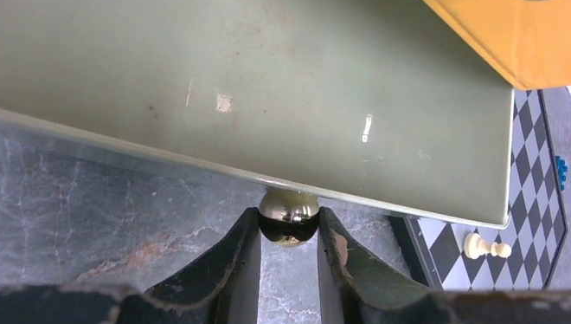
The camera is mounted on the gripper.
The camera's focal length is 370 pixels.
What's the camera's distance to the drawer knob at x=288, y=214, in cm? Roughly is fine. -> Maybe 13 centimeters.
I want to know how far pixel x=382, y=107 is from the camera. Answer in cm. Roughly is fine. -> 21 centimeters, roughly.
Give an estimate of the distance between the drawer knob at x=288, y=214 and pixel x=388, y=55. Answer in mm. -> I'd say 119 millimeters.
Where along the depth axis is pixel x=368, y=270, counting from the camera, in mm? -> Pixel x=368, y=270 sits about 84 millimeters away.
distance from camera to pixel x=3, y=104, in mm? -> Around 127 millimeters.
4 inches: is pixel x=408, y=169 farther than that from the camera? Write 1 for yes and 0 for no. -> 1
